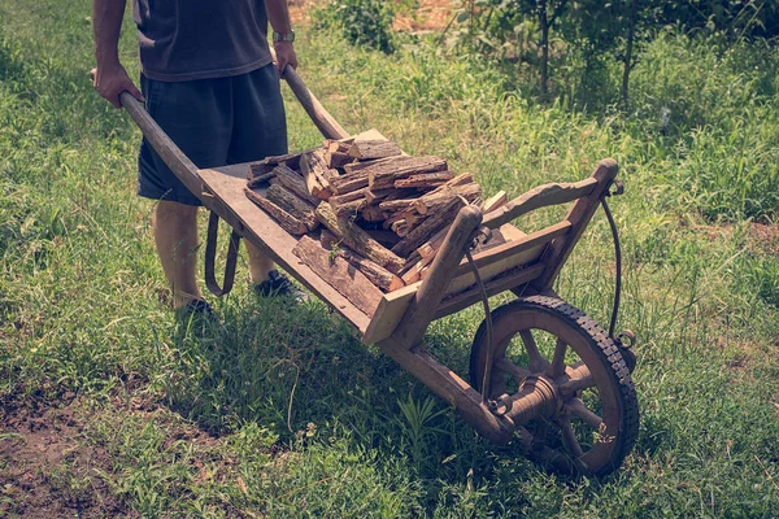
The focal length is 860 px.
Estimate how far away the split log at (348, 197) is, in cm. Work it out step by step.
Edge pixels: (328, 201), (368, 189)
Actual size ≈ 15.9 cm
Size in the image = √((368 - 328)² + (201 - 189)²) = 42 px
Depth = focal length · actual size / size in the image = 860 · 15.9 / 42 = 325.6 cm
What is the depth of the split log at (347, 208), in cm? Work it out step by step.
Edge pixels: (333, 211), (366, 201)
Actual size ≈ 13.4 cm
Size in the image = √((366 - 333)² + (211 - 201)²) = 34 px
Depth = focal length · actual size / size in the image = 860 · 13.4 / 34 = 338.9 cm
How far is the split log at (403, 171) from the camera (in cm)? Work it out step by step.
Edge pixels: (368, 184), (445, 161)
Actual size ≈ 31.7 cm
Size in the image = √((445 - 368)² + (184 - 161)²) = 80 px
Depth = focal length · actual size / size in the image = 860 · 31.7 / 80 = 340.8 cm
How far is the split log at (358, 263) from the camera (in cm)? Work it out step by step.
Edge pixels: (319, 236), (399, 288)
Actual size ≈ 36.7 cm
Size in the image = √((399 - 319)² + (288 - 236)²) = 95 px
Depth = focal length · actual size / size in the image = 860 · 36.7 / 95 = 332.2 cm
